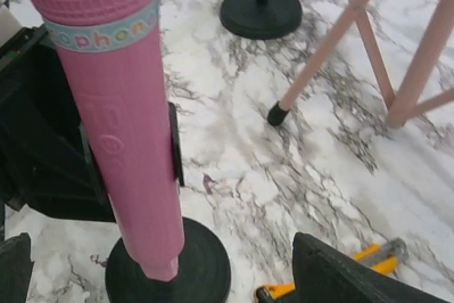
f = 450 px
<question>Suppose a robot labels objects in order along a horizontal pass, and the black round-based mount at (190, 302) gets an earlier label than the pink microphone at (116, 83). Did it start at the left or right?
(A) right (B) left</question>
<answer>(A)</answer>
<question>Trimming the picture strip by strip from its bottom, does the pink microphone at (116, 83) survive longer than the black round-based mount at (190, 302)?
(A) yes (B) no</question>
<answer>(A)</answer>
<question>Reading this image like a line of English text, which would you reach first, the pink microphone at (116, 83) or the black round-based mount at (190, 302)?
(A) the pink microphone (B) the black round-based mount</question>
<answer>(A)</answer>
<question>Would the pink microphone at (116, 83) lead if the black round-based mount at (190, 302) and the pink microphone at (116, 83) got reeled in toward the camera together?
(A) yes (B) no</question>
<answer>(A)</answer>
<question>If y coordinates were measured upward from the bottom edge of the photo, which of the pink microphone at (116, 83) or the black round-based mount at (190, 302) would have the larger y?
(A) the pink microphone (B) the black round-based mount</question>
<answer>(A)</answer>
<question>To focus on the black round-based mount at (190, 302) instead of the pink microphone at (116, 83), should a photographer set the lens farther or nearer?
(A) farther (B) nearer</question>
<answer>(A)</answer>
